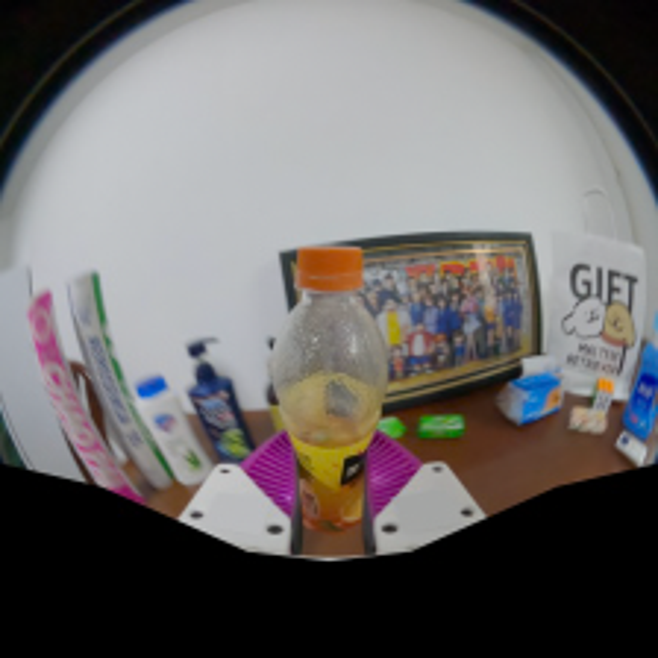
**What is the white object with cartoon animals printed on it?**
It is a gift bag.

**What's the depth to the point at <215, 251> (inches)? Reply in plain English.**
Estimated at 20.2 inches.

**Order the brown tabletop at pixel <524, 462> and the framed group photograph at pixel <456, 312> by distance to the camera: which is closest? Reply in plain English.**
That would be the brown tabletop.

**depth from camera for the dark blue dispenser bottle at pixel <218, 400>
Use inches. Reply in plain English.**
It's roughly 14.0 inches from the lens.

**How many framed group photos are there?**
Just one

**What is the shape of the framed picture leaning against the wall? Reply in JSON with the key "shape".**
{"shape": "rectangular"}

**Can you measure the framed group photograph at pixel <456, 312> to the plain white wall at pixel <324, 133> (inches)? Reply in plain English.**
It's about 19.7 inches.

